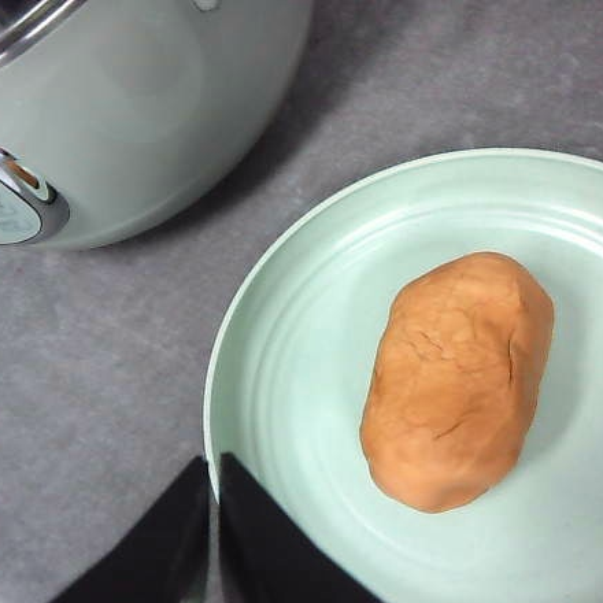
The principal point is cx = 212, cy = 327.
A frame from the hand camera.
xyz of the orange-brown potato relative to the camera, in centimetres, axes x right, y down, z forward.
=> [8.0, 0.4, 19.5]
